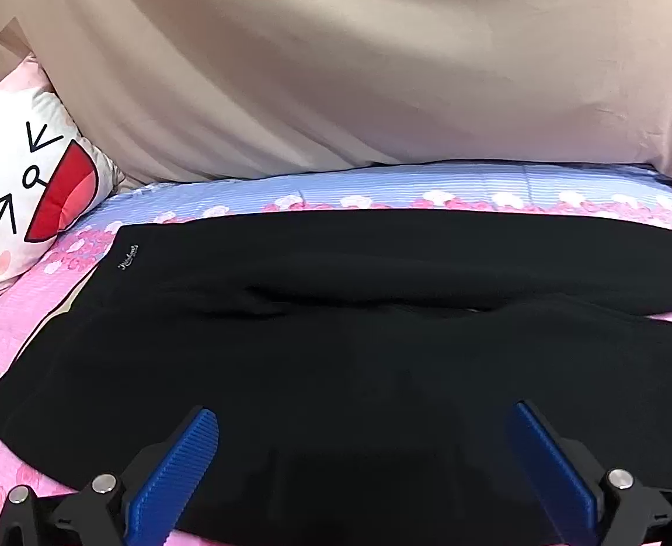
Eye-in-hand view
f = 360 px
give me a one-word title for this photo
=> Clothing
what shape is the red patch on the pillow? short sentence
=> It's roughly a half circle.
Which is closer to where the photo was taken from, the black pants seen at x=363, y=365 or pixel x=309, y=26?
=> black pants seen at x=363, y=365
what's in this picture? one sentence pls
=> A black garment is spread out on a pink and blue floral bed cover, with a white patterned pillow at the left, beige fabric behind, and two blue-padded gripper fingers in the foreground.
